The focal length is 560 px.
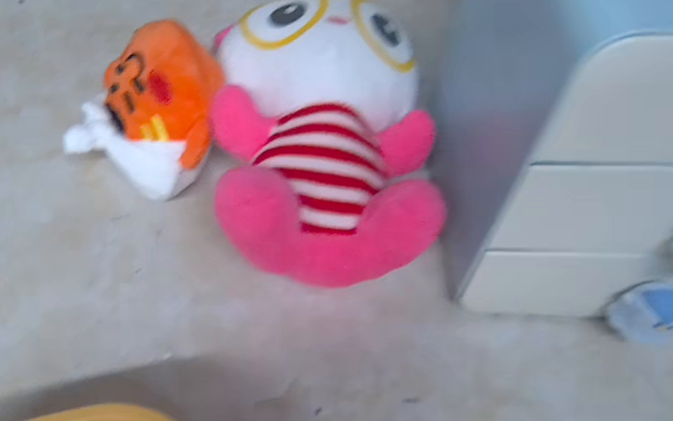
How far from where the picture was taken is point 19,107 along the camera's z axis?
0.38 m

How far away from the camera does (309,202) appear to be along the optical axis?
0.939 feet

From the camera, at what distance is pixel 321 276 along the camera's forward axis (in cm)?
30.3

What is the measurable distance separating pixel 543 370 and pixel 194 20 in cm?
34.8

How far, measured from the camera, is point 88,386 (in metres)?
0.27

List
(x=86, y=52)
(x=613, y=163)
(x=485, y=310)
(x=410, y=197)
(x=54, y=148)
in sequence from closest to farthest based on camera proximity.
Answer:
1. (x=613, y=163)
2. (x=410, y=197)
3. (x=485, y=310)
4. (x=54, y=148)
5. (x=86, y=52)

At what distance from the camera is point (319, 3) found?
33.5 cm

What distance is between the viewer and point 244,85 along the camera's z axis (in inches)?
13.04

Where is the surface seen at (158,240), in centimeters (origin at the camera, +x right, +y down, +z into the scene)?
(-10.9, 1.7, 32.8)

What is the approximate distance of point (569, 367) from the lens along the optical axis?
0.32 metres

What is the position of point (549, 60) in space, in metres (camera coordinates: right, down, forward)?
(0.072, -0.049, 0.234)

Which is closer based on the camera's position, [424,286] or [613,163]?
[613,163]

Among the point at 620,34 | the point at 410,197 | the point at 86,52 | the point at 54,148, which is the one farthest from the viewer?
the point at 86,52

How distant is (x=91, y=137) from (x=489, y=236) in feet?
0.70

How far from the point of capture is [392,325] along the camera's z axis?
318mm

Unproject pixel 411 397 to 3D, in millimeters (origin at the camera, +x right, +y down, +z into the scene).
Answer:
(34, 88, 295)

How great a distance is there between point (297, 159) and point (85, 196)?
15.0 cm

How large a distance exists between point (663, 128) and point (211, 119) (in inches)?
7.64

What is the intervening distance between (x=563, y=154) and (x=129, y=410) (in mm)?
189

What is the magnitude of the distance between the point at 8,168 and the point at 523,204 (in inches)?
12.15

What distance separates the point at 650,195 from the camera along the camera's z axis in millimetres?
262

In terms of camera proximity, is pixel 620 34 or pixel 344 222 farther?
pixel 344 222
